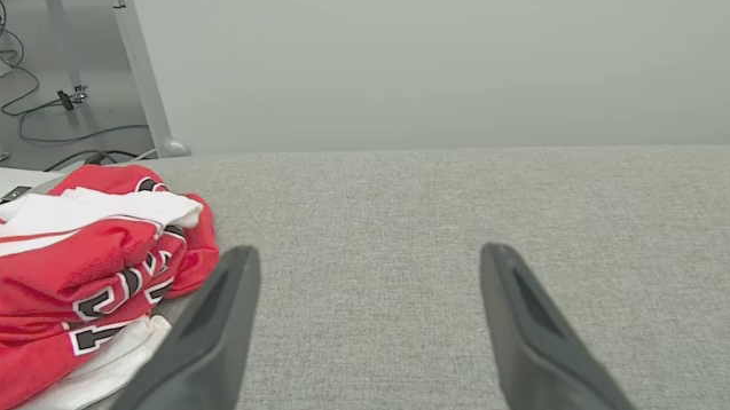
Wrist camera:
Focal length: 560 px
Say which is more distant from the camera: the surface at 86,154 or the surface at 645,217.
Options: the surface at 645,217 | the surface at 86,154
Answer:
the surface at 86,154
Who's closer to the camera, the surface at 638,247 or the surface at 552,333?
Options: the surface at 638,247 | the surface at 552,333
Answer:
the surface at 552,333
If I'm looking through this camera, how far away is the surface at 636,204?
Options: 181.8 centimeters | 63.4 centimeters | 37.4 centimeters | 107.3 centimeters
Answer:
37.4 centimeters
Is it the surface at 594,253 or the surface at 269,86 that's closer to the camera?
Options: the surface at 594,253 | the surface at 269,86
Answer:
the surface at 594,253
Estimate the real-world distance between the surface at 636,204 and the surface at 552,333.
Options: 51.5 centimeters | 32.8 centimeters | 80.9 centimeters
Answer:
32.8 centimeters
